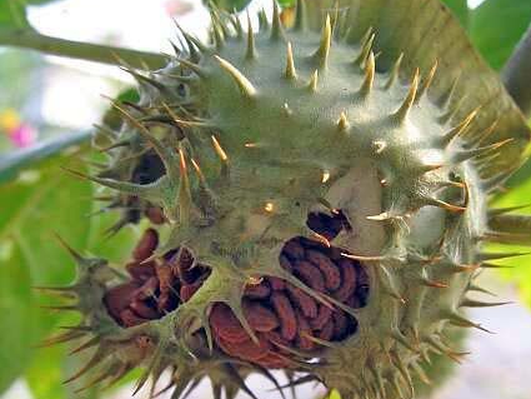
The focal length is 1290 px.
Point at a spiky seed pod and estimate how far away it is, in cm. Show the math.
Location: (302, 196)
Endpoints: (119, 377), (460, 28)
Apparent size = sqrt((460 - 119)**2 + (377 - 28)**2) = 488 px
Physical size ~ 4.2 cm
Distance = focal length * physical size / apparent size = 1290 * 4.2 / 488 = 11.1 cm
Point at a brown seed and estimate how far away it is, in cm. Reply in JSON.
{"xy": [285, 315], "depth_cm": 11.0}
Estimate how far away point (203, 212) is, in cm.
10.6
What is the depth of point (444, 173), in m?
0.111
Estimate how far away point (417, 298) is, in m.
0.110
